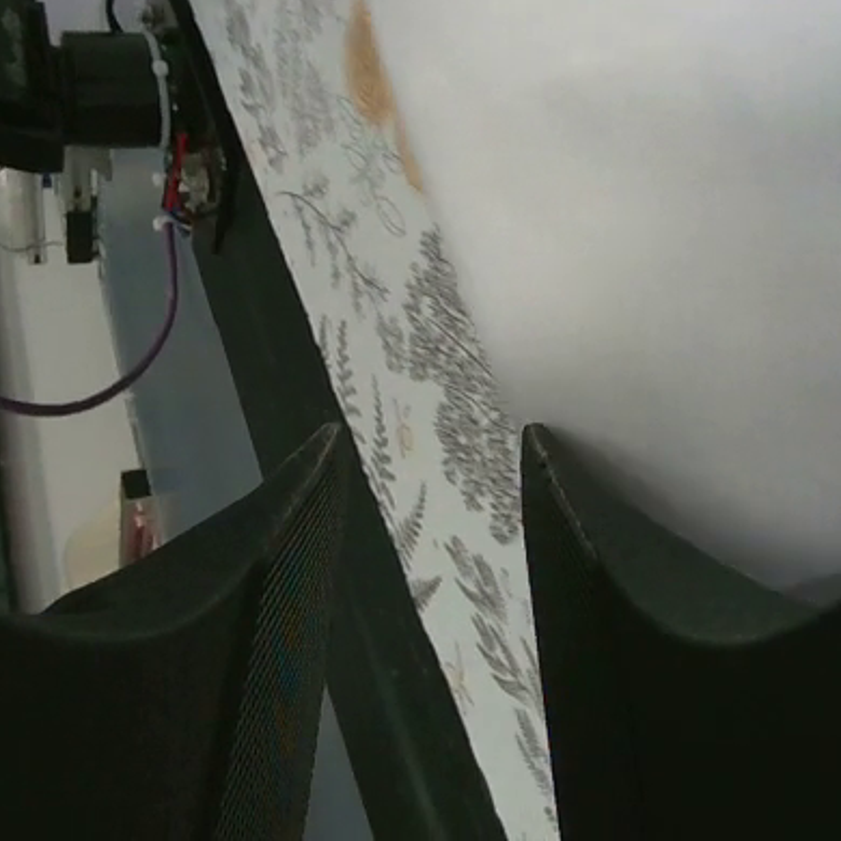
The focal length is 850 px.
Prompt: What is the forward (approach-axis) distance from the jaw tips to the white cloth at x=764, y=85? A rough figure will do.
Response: It's 1 inch.

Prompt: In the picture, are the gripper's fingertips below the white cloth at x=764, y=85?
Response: Yes.

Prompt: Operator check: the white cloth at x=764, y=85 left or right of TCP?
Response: That's right.

